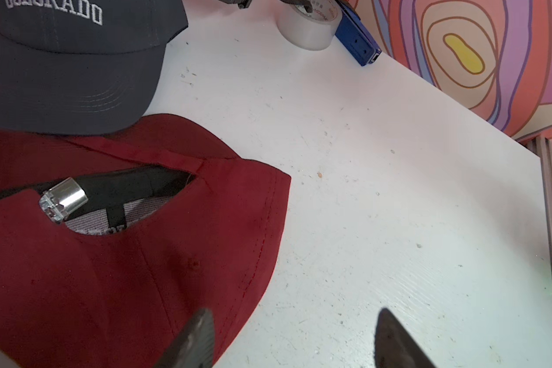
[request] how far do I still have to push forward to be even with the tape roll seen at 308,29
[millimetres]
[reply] Around 422 millimetres to go.
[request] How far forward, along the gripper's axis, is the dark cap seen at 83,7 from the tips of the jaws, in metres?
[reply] Still 0.250 metres.
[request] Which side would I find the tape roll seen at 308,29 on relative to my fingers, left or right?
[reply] Confirmed: right.
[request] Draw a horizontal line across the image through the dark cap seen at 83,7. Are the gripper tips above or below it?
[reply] The gripper tips appear below the dark cap seen at 83,7 in the image.
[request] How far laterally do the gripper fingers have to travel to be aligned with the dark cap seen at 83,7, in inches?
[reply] Just about 7.8 inches to the left.
